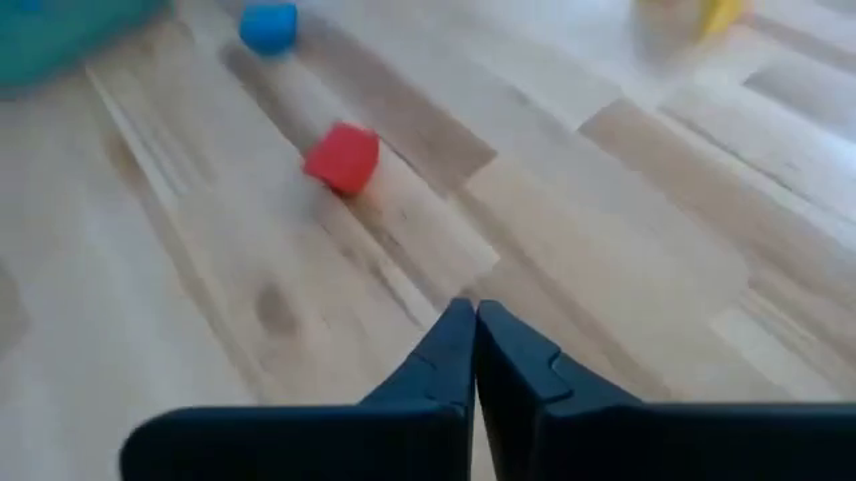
> In a horizontally flipped copy of this photo, which side would the blue block located at <269, 27> be on compared with the green block located at <51, 28>, left or right?
A: left
B: right
A
> Suppose someone pokes the blue block located at <269, 27> so it slides left in the picture; does it go toward the centre or away from the centre of the frame?
A: away from the centre
B: toward the centre
A
> Copying the photo's arrangement of the red block located at <340, 165> and the green block located at <51, 28> onto a shelf, which side would the green block located at <51, 28> occupy, right or left?
A: left
B: right
A
> In a left-right flipped copy of this image, is the gripper to the left or right of the red block located at <340, 165>?
A: left
B: right
A
